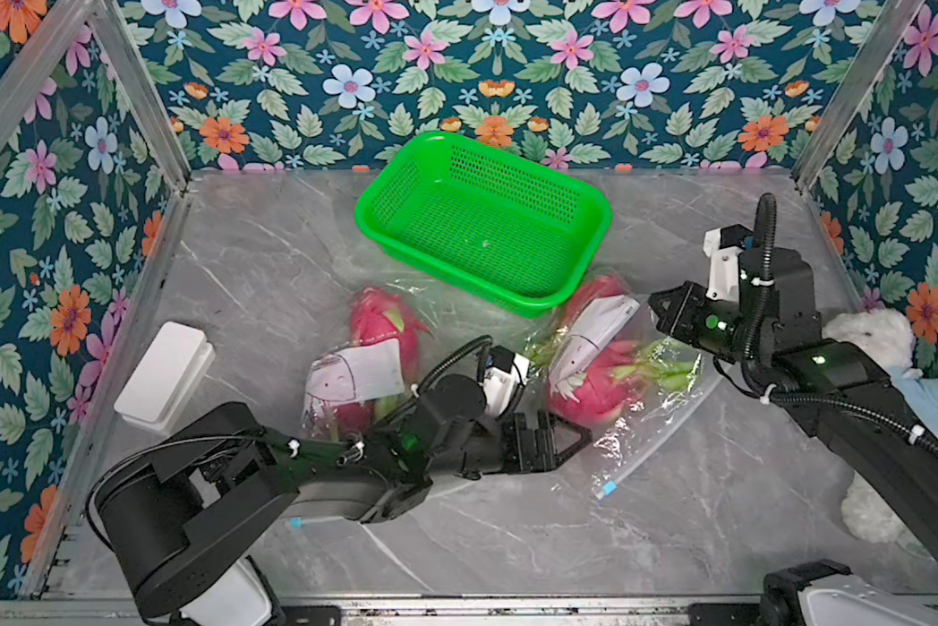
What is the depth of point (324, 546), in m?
0.824
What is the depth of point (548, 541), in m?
0.823
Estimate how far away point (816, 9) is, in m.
1.005
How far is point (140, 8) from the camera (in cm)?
99.5
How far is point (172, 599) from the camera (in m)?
0.444
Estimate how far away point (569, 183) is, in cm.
109.1
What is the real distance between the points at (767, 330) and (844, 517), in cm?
37.0
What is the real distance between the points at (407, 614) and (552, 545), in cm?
19.3
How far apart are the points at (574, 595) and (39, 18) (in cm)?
100.9
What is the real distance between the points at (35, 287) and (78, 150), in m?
0.215
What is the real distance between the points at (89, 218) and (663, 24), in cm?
93.5
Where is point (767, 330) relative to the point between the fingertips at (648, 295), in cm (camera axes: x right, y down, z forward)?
5.1, 1.4, -21.0
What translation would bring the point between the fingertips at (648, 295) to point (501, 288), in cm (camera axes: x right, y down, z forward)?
-17.7, 0.3, 12.8
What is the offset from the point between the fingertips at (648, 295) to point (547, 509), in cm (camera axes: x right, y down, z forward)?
-12.4, 28.0, 2.6
